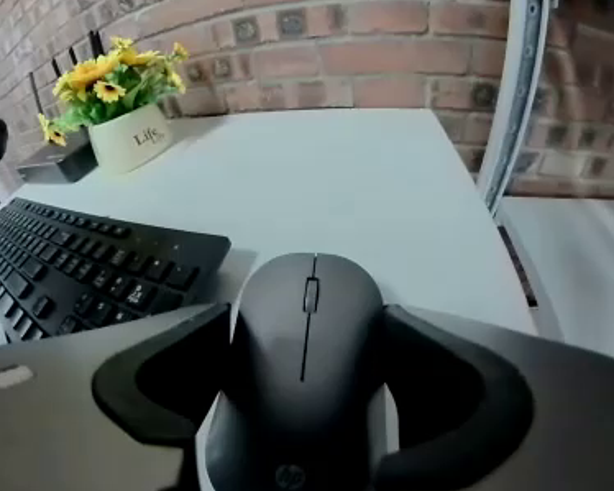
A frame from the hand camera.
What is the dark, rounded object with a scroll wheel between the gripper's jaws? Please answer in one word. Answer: Mouse
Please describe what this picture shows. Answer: A gripper is positioned around a dark computer device on a pale tabletop, with a black keyboard and a pot of yellow flowers to the left and a brick-patterned wall behind.
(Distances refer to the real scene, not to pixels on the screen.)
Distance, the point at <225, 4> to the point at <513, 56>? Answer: Around 43.9 centimetres.
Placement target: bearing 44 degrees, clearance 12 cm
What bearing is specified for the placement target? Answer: 44 degrees
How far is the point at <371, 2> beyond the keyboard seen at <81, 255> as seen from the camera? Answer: Around 7.9 centimetres.
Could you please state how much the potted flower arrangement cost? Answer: The price of the flower arrangement cannot be determined from the photo.
